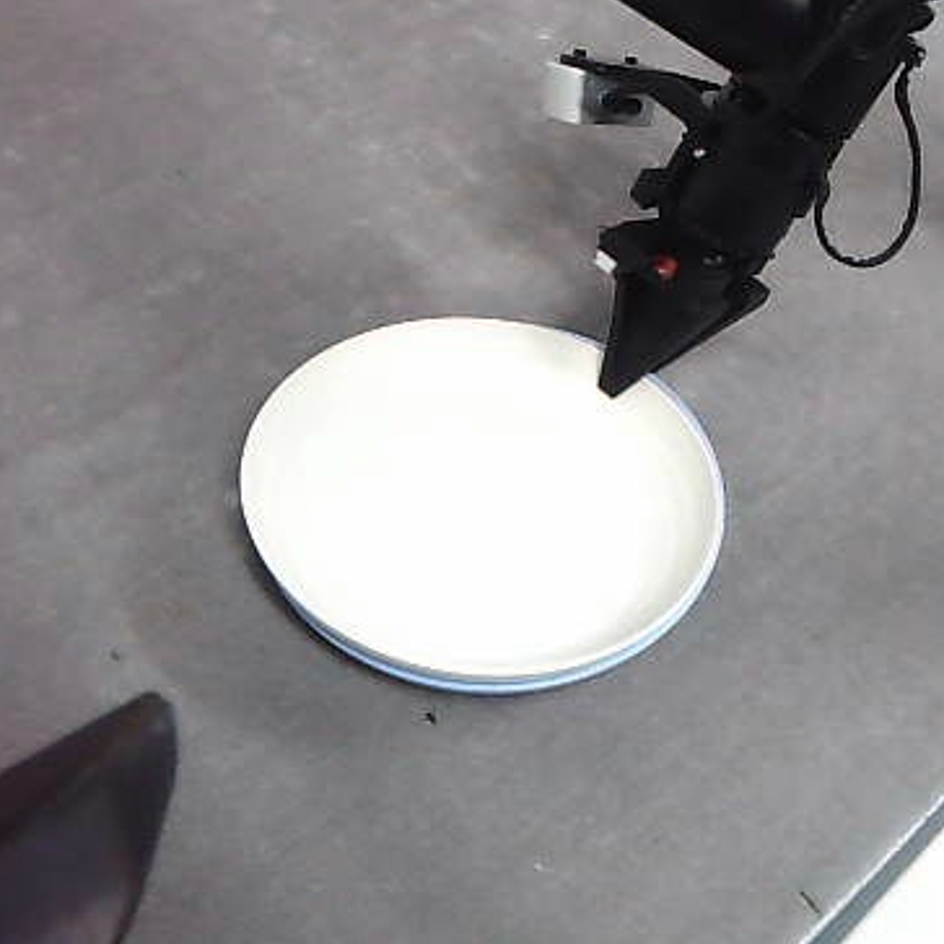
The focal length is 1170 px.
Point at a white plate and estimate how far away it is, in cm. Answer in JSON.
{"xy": [481, 494], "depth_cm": 52.7}
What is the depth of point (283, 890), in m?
0.414
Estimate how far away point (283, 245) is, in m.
0.622
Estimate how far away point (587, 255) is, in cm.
65.0
